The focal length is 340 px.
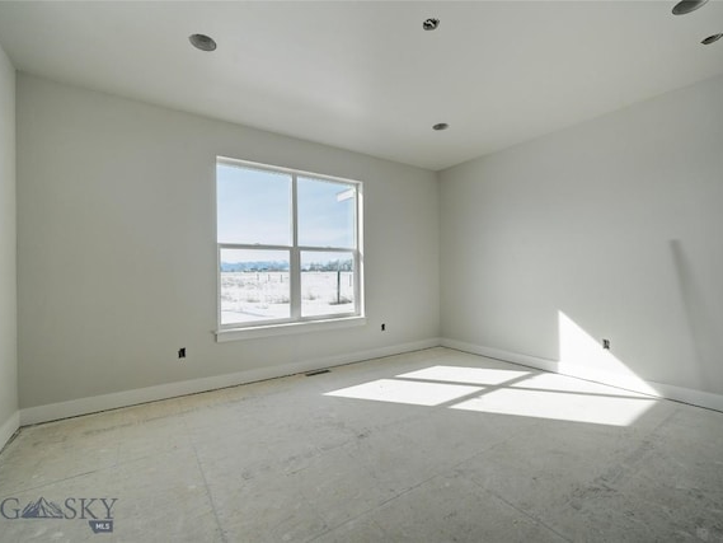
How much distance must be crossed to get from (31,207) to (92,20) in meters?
1.54

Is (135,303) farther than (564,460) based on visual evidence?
Yes

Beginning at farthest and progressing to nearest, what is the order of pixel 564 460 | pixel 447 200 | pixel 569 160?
pixel 447 200 > pixel 569 160 > pixel 564 460

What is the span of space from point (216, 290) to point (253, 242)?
68 centimetres

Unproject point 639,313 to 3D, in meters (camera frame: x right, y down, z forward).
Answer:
(2.72, 0.41, 3.23)

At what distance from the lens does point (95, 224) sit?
3016 millimetres

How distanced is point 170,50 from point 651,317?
15.3 feet

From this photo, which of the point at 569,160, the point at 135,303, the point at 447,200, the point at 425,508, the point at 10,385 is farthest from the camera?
the point at 447,200

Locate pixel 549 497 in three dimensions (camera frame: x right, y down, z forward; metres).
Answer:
(1.00, 1.20, 1.77)

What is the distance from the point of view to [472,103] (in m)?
3.27

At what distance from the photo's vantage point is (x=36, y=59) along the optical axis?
2599mm

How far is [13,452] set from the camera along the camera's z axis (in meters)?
2.34

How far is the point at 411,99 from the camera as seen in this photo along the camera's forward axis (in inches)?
126

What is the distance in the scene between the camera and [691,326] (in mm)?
2919

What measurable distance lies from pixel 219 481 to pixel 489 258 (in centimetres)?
402

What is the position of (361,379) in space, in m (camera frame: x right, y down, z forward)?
(0.01, 1.20, 3.77)

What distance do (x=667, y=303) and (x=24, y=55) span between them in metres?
5.64

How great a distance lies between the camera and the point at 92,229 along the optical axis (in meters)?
3.00

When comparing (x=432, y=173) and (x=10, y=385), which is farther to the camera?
(x=432, y=173)

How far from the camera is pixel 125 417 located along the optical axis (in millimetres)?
2864

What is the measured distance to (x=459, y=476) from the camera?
1.97 meters

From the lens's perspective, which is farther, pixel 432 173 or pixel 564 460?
pixel 432 173

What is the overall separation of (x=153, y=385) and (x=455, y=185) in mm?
4591
